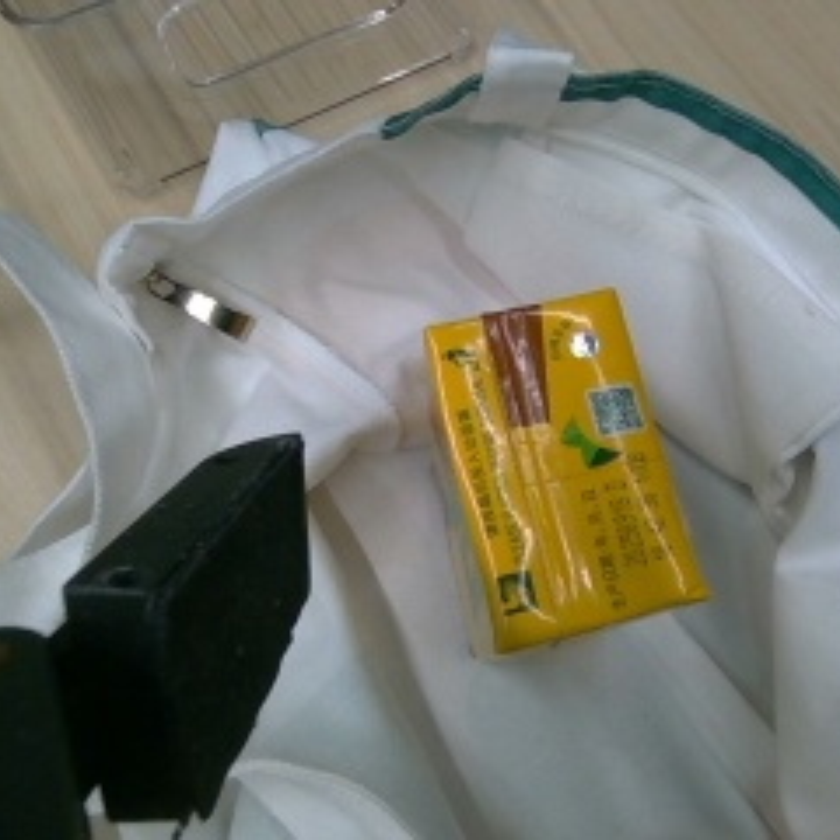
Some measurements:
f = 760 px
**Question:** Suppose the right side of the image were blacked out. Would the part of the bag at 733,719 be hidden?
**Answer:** yes

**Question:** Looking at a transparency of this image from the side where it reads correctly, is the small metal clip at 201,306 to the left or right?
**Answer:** left

